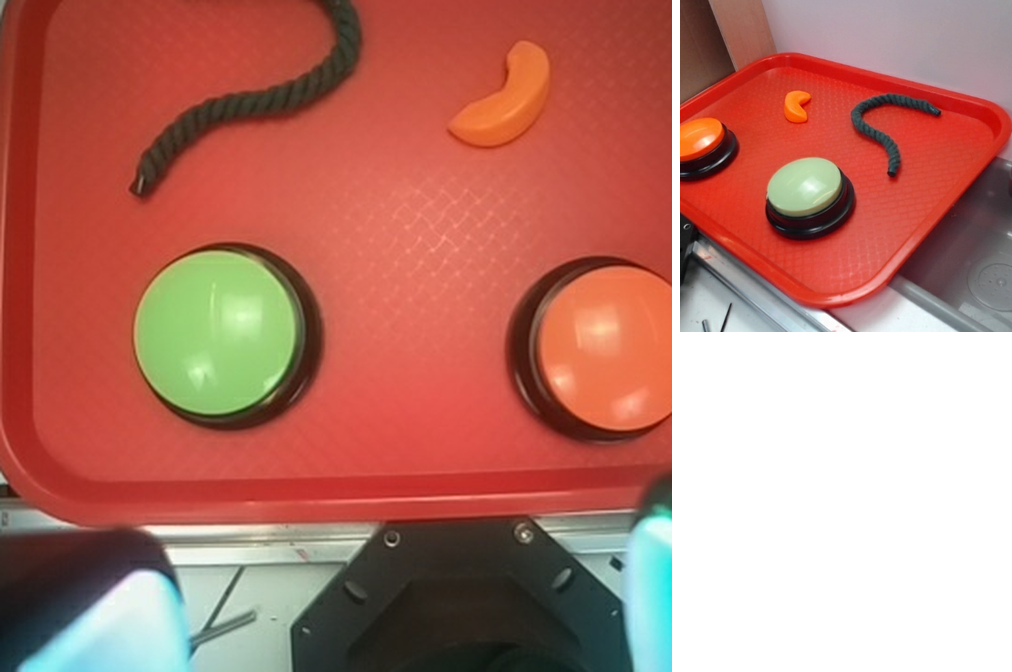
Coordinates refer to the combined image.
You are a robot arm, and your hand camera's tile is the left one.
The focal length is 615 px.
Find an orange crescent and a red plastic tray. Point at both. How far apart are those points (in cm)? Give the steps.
Orange crescent: at (505, 98), depth ≈ 30.7 cm
Red plastic tray: at (404, 460), depth ≈ 30.5 cm
Offset across the image ≈ 18.9 cm
Depth offset = 30.7 − 30.5 = 0.2 cm
Straight-line distance = √(offset across the image² + depth offset²) = √(18.9² + 0.2²) = 18.9 cm
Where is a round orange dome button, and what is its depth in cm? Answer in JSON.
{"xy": [613, 346], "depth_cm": 27.1}
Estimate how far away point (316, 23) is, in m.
0.320
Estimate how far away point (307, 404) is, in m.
0.307
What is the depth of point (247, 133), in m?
0.316
